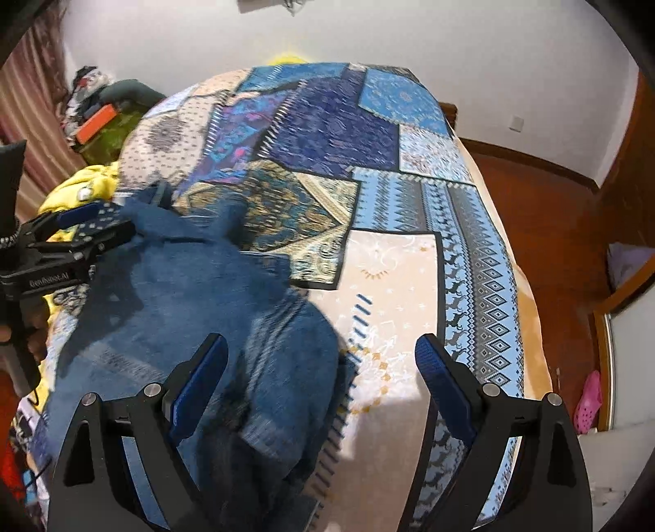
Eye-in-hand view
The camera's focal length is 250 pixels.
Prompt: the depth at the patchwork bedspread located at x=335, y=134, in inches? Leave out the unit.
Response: 14.5

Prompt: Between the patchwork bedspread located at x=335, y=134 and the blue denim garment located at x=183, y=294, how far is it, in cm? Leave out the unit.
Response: 34.4

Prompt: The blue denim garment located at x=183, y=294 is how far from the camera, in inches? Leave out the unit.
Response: 5.9

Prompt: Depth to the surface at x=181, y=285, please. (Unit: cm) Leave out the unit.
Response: 15.5

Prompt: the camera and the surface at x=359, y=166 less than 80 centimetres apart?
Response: Yes.

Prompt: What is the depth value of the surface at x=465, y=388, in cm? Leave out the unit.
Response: 6.8

